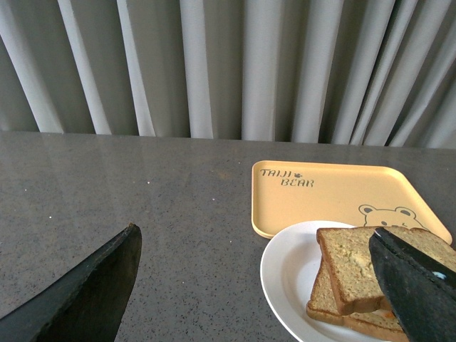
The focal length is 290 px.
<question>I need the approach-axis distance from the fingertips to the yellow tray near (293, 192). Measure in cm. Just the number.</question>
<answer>36</answer>
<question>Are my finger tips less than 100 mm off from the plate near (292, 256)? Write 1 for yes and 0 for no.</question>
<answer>0</answer>
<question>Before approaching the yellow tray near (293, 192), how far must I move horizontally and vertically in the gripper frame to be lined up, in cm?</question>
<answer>right by 12, then down by 22</answer>
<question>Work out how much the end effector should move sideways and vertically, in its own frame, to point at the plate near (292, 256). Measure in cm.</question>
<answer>right by 8, then down by 22</answer>
